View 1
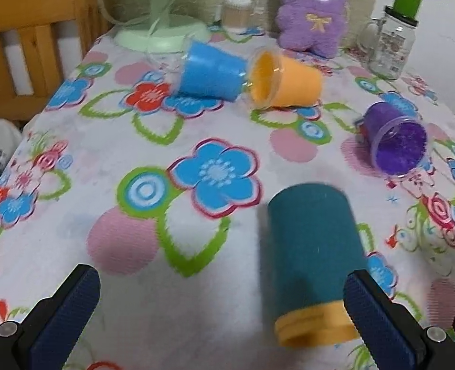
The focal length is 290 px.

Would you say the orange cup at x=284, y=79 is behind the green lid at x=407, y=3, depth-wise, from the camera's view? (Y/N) N
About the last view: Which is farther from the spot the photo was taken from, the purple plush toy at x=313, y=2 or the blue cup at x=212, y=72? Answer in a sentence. The more distant is the purple plush toy.
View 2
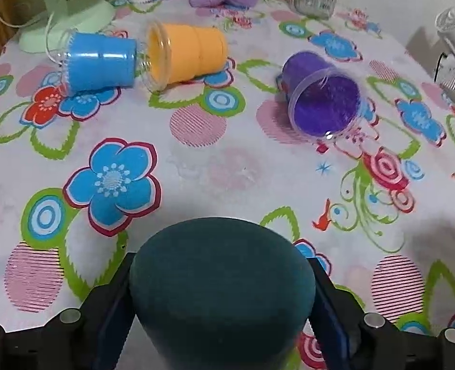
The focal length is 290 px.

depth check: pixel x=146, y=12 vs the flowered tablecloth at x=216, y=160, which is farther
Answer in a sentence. That would be pixel x=146, y=12.
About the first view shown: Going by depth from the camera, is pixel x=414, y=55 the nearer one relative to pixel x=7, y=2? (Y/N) N
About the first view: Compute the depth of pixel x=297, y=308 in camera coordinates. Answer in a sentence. It's 15.1 cm away.
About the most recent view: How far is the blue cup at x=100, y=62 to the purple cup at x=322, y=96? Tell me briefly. About 23.9 cm.
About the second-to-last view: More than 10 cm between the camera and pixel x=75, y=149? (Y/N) Y
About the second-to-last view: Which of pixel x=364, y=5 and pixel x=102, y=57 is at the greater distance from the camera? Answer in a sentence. Pixel x=364, y=5 is deeper.
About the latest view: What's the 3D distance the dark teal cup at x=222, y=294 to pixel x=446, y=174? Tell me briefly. Roughly 32.7 cm in a straight line.
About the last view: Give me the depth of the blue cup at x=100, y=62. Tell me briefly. 25.9 cm.
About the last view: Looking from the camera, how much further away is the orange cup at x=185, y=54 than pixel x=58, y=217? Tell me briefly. Roughly 5.2 cm.
